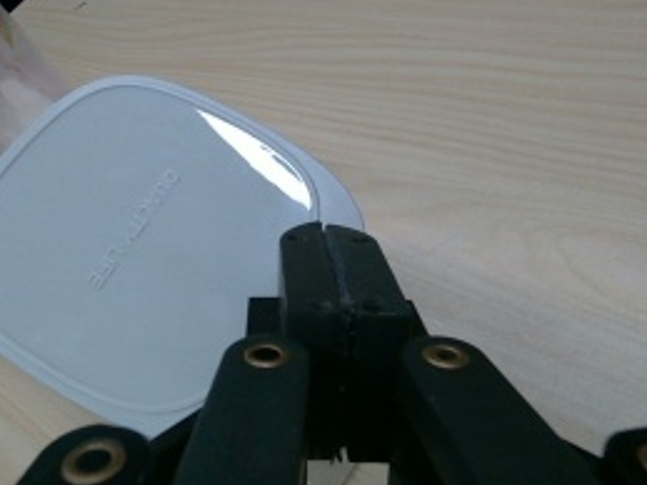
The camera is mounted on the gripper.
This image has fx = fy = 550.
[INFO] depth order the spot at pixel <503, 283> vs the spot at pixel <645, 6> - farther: the spot at pixel <645, 6>
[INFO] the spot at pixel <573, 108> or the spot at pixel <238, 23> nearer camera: the spot at pixel <573, 108>
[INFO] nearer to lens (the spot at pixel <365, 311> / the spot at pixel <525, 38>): the spot at pixel <365, 311>
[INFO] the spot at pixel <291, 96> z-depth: 13 inches
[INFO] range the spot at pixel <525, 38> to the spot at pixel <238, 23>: 8 inches
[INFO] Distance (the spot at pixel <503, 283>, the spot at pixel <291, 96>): 7 inches
